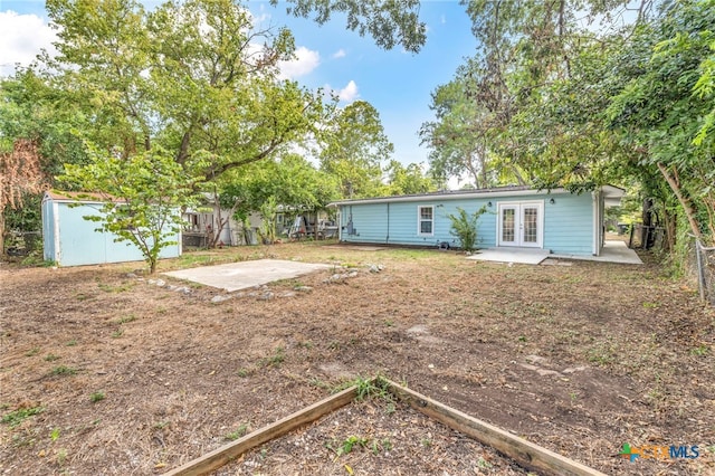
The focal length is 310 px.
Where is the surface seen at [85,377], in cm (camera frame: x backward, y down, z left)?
(-252, 113, 221)

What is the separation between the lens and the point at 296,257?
33.4 feet

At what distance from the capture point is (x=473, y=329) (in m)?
3.62

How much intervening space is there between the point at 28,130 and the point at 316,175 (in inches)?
420

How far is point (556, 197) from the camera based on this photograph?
10055 millimetres

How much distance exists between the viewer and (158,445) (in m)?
1.75

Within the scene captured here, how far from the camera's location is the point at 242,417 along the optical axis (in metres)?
1.99

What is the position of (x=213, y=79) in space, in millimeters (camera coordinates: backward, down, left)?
(-11547, -5902, 5359)

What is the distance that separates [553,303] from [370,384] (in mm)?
3656

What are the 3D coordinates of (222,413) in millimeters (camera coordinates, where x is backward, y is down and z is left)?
(-2031, 1156, 884)

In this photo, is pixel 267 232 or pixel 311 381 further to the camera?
pixel 267 232

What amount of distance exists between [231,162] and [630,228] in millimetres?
17702

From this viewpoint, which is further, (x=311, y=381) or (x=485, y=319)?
(x=485, y=319)

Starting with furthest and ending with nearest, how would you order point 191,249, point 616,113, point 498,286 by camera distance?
point 191,249 → point 498,286 → point 616,113

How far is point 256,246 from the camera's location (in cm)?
1406

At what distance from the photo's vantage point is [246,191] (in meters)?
14.2

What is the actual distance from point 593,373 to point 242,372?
2.91 metres

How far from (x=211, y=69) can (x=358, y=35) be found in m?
8.71

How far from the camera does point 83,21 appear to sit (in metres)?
9.27

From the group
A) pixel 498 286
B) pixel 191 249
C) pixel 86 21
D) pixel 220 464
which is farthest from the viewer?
pixel 191 249

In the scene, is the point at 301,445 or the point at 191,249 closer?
the point at 301,445

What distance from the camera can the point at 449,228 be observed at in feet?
40.4

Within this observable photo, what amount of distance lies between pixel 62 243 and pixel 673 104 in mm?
11510
